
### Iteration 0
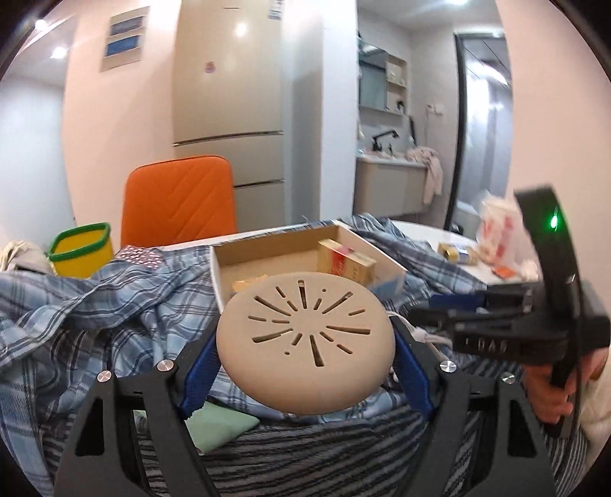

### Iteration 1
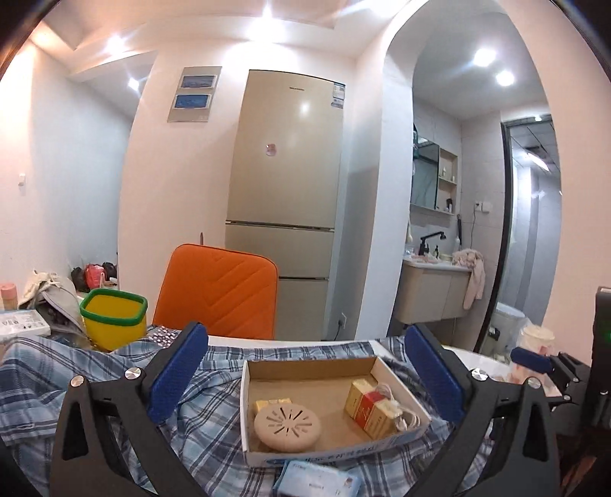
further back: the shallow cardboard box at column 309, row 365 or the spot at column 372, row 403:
The shallow cardboard box at column 309, row 365
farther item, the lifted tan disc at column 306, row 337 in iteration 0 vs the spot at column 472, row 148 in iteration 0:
The spot at column 472, row 148 in iteration 0
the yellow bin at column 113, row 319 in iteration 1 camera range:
29.0 cm
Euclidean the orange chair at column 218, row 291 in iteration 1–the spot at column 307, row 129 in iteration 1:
87.7 cm
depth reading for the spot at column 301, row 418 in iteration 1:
23.9 cm
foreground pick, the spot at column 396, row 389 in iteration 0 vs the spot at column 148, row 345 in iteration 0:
The spot at column 396, row 389 in iteration 0
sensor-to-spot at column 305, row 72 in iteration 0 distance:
115.4 cm
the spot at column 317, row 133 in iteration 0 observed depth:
122.3 cm
